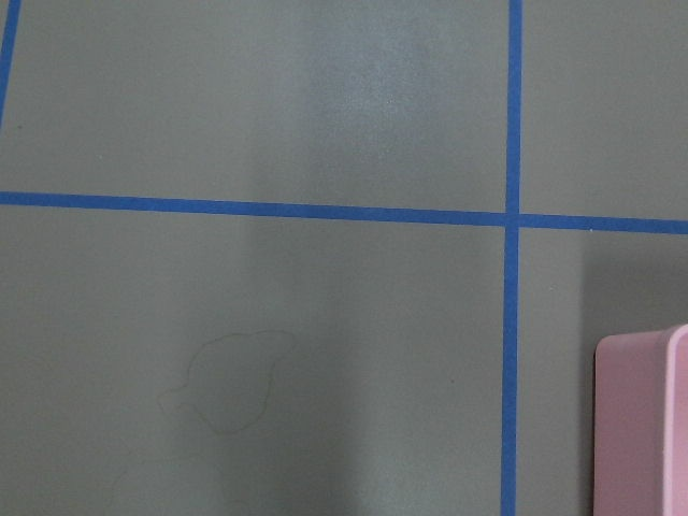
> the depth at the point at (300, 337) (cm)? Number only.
35.9
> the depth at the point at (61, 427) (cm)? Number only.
35.7
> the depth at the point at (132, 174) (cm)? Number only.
37.8
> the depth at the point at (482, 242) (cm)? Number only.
36.2
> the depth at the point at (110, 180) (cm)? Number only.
37.8
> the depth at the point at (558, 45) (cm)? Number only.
37.9
